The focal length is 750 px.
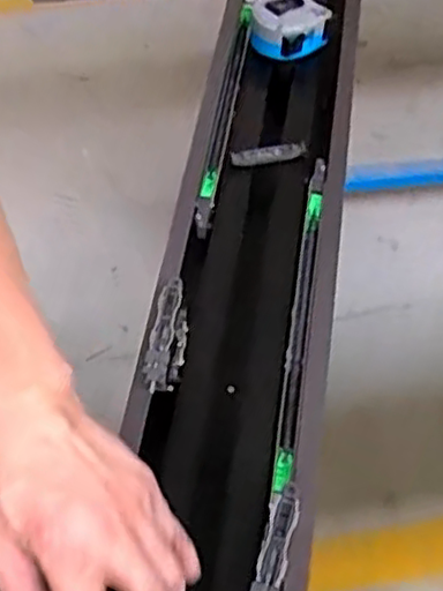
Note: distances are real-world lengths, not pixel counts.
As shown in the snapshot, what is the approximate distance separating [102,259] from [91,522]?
147.6 centimetres

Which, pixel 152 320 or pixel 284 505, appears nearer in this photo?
pixel 284 505

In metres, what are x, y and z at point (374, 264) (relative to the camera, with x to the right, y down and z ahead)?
(0.342, -0.064, 1.724)

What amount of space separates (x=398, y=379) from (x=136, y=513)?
1377 mm

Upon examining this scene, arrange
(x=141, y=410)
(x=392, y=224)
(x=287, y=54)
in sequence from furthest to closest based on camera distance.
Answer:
(x=392, y=224) → (x=287, y=54) → (x=141, y=410)

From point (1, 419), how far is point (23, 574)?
0.083m

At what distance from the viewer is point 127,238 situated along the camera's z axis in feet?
6.017

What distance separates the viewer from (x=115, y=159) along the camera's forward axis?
1.920 metres

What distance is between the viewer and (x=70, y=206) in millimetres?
1880

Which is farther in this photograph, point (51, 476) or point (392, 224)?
point (392, 224)

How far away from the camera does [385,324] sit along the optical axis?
1.731 meters

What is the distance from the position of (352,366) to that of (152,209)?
2.017 ft

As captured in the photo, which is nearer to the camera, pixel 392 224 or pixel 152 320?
pixel 152 320

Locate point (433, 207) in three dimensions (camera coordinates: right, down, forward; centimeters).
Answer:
(48.7, -19.8, 179.0)

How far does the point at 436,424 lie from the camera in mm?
1637

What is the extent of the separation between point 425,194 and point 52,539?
1601mm

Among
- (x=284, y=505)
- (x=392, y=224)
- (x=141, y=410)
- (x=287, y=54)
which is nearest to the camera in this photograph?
(x=284, y=505)

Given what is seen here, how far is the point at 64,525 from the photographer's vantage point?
1.190ft

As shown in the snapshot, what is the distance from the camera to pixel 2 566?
1.247 ft

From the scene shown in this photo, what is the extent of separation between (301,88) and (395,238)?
93.0cm

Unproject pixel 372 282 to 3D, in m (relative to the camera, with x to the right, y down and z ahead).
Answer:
(0.338, -0.025, 1.728)

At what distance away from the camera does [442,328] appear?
172.0cm

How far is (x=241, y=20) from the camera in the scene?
2.759 feet
